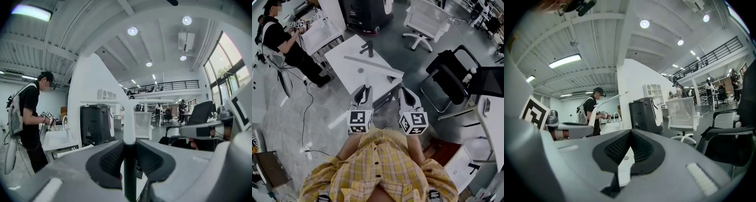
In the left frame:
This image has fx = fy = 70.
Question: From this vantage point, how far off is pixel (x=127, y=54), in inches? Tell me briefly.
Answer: The distance between the lens and pixel (x=127, y=54) is 200.4in.

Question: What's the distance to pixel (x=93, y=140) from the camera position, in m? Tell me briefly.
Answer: The camera is separated from pixel (x=93, y=140) by 1.092m.

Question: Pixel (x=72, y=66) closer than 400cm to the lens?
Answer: yes

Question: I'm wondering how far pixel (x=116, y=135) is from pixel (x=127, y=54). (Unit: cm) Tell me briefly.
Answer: From pixel (x=127, y=54) to pixel (x=116, y=135) it is 605.1cm.

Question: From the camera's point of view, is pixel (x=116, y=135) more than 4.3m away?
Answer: no

